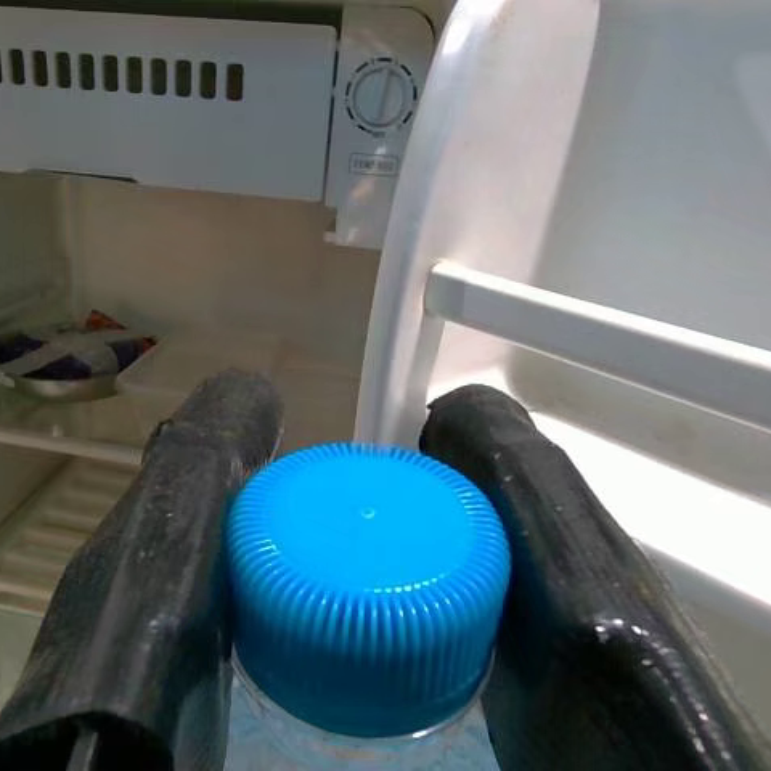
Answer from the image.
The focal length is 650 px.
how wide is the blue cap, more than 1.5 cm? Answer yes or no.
Yes
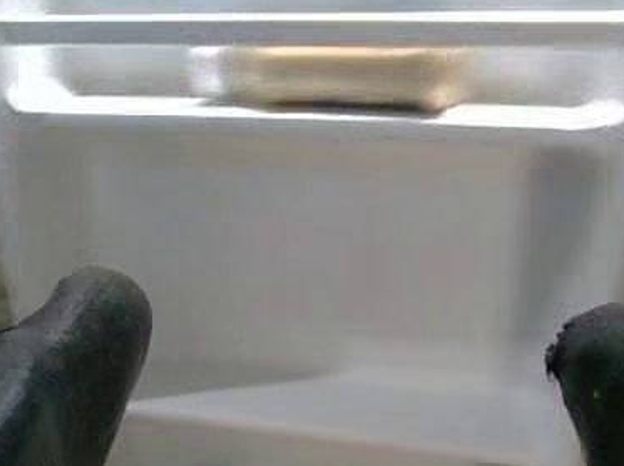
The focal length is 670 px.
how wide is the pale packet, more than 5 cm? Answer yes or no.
No
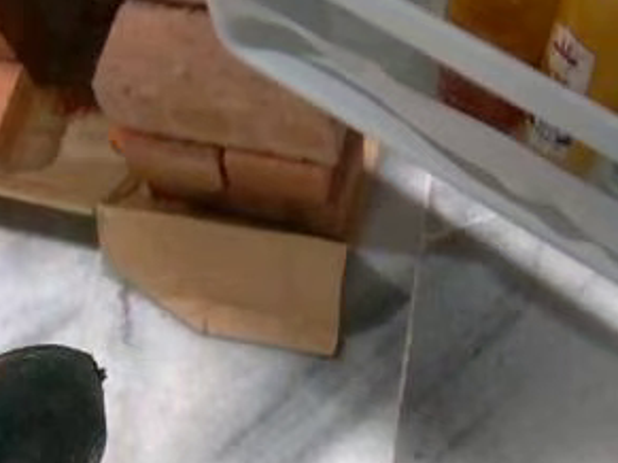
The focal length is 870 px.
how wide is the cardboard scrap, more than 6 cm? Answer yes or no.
Yes
